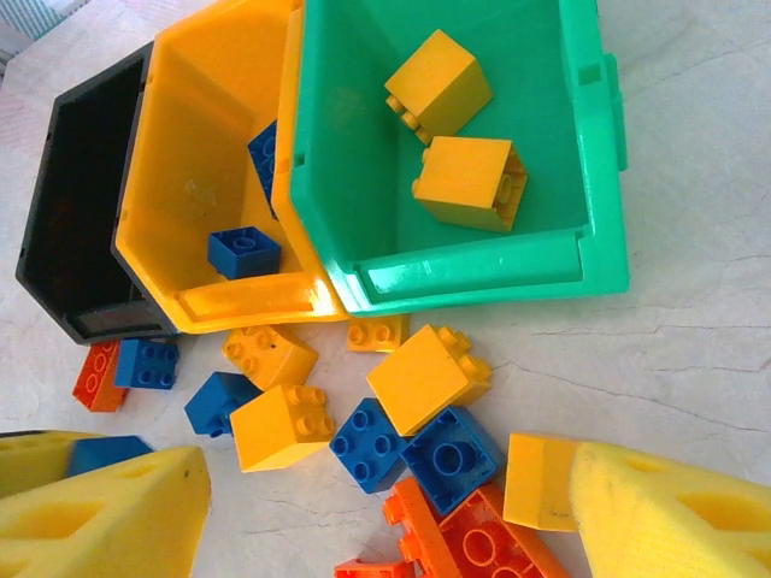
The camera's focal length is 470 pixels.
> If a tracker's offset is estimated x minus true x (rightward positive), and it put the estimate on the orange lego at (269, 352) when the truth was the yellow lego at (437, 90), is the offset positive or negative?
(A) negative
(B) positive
A
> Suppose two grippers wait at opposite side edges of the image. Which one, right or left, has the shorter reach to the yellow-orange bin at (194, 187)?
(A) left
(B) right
A
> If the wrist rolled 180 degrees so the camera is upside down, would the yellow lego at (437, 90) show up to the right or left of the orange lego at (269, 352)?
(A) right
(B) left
B
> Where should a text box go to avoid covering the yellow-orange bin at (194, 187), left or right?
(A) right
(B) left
A
